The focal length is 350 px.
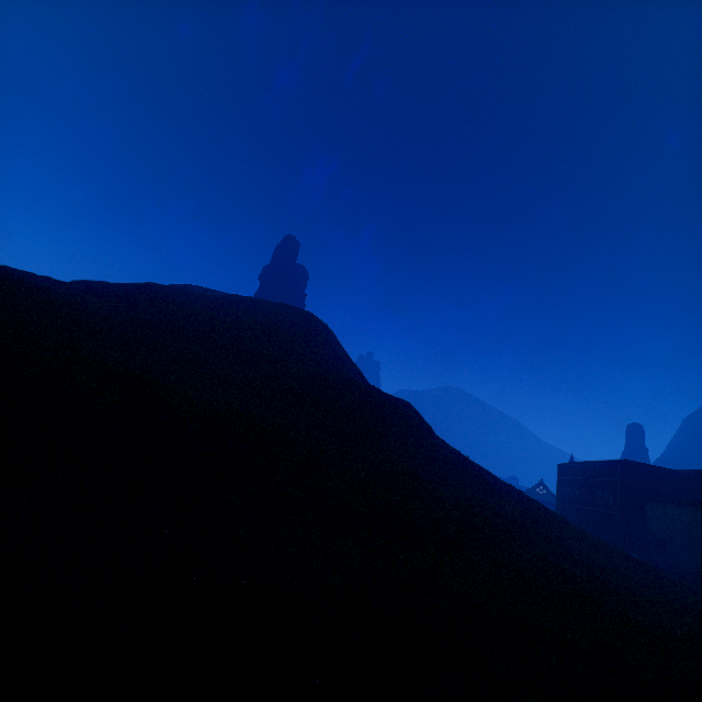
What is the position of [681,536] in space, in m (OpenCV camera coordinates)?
(33.65, 18.92, 35.72)

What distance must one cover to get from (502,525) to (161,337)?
27050 mm

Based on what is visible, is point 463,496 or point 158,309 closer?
point 463,496

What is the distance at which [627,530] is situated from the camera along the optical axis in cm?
4178

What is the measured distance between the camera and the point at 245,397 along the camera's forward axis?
2214 cm

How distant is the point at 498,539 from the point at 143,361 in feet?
77.2

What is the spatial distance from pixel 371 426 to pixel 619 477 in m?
38.0

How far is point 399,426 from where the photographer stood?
29.9m

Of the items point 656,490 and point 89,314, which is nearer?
point 89,314

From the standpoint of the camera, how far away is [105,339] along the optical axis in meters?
20.9

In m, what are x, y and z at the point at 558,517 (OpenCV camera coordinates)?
(20.08, 16.05, 33.91)

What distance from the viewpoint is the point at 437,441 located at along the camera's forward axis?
34.6 metres

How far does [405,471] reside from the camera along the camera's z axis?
69.2 ft

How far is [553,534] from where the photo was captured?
94.3 ft

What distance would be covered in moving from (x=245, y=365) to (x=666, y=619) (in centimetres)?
2726

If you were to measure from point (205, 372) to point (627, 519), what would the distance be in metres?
50.5

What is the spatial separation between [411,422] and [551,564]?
1443 cm

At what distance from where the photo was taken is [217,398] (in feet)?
67.1

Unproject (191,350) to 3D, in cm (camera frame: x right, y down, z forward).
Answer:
(-1202, -4, 2644)

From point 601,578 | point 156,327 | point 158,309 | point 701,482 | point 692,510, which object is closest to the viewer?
point 601,578

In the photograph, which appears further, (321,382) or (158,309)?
(158,309)

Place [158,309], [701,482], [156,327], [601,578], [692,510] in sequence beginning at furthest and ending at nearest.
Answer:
[701,482]
[692,510]
[158,309]
[156,327]
[601,578]

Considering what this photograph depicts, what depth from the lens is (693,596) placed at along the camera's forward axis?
928 inches
